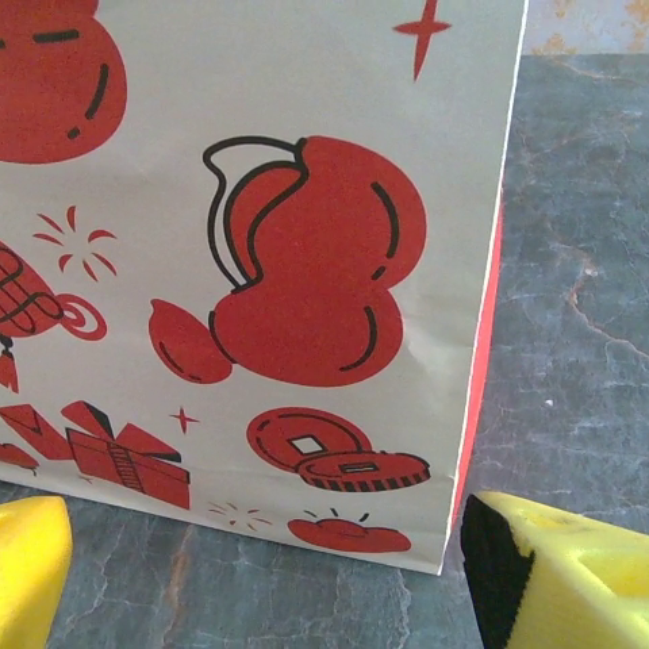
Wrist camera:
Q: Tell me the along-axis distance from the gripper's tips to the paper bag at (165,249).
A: 1.7 inches
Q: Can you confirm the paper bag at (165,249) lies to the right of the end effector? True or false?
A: False
